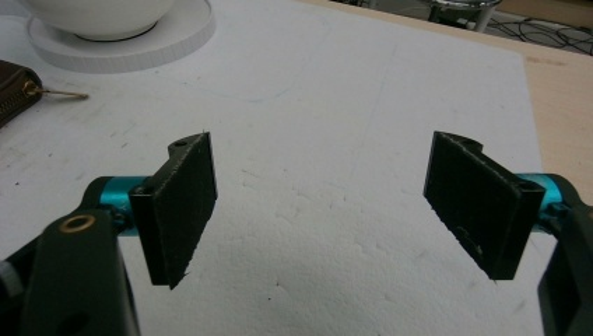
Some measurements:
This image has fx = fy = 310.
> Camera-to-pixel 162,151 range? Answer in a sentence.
That's 198 mm.
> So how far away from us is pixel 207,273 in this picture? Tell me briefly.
Around 148 mm.
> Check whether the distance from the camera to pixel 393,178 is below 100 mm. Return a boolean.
false
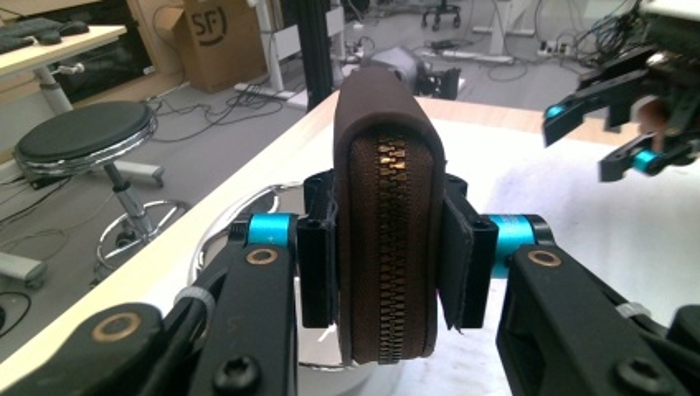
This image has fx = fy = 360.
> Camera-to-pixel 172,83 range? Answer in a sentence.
That's 2372 mm.
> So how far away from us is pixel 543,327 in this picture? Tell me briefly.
Around 60 mm.
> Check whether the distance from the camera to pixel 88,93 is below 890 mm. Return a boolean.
false
